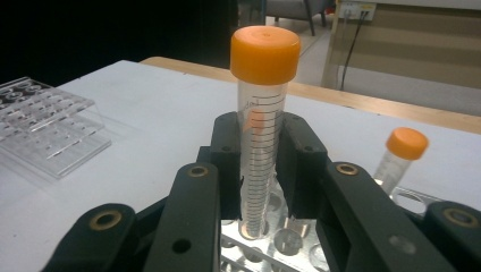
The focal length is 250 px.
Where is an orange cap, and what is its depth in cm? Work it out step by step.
Location: (407, 142)
Opposite edges: (400, 157), (414, 129)
Apparent size = sqrt((414 - 400)^2 + (157 - 129)^2) = 31 px
Physical size: about 2.0 cm
Depth = focal length * physical size / apparent size = 250 * 2.0 / 31 = 16.1 cm
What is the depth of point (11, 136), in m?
0.371
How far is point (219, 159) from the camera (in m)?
0.072
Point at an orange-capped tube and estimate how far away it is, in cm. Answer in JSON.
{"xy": [264, 45], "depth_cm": 6.2}
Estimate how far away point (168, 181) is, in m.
0.299
